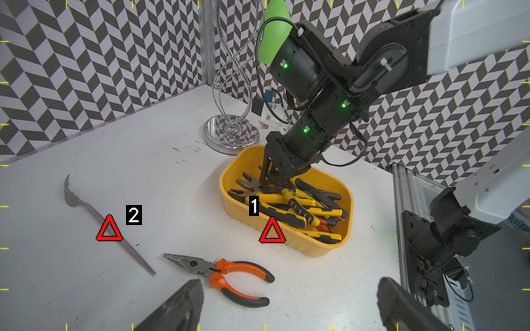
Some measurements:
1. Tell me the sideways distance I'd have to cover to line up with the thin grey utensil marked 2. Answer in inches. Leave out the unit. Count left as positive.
10.5
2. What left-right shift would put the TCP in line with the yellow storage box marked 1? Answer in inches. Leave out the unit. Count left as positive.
0.5
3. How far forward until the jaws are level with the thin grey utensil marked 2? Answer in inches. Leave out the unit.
6.3
